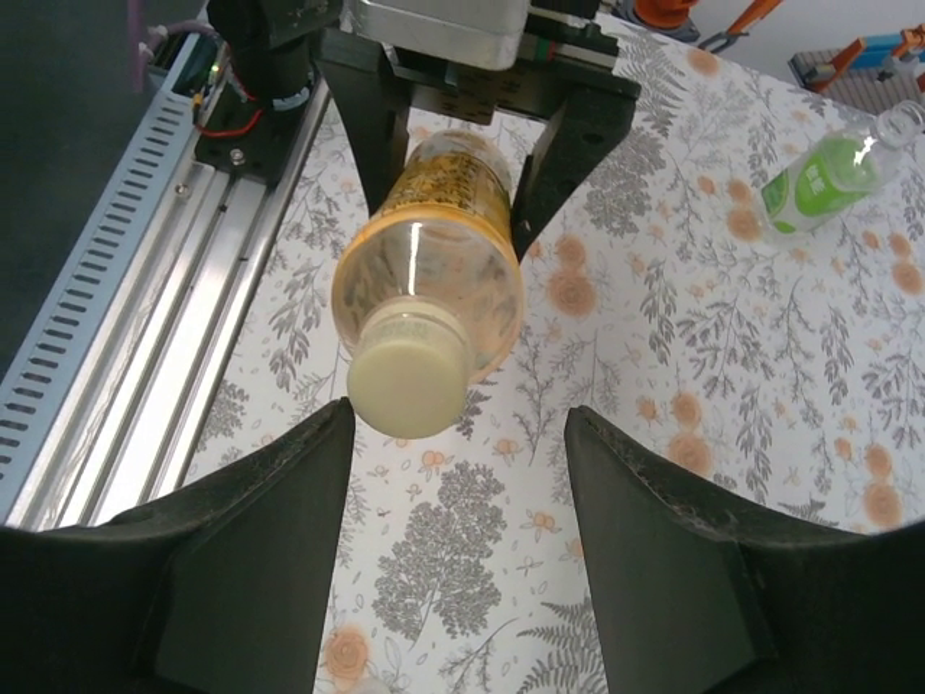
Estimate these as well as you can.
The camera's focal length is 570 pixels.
- Suppose the image is mirrored across its horizontal midline. Is the aluminium rail located at column 130, row 333 then left or right of centre?
= left
- After an up-down flip of the picture, where would the pale yellow cap located at column 411, row 380 sit relative to the aluminium rail located at column 130, row 333: left or right?
= right
- At a constant speed, which of the amber bottle located at column 434, row 246 or the aluminium rail located at column 130, row 333 would the camera reach later if heading straight for it?
= the aluminium rail
